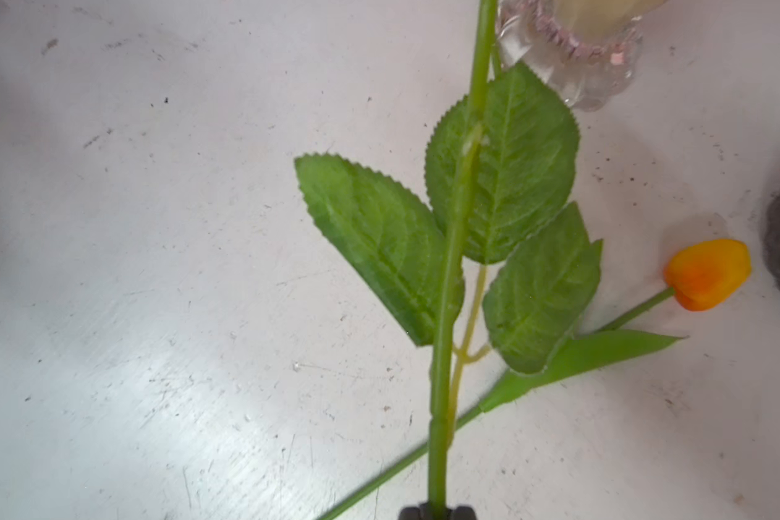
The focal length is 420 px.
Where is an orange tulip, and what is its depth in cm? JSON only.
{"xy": [710, 268], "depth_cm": 23.0}
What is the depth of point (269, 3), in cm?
24.8
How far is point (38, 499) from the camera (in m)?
0.22
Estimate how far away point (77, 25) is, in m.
0.24
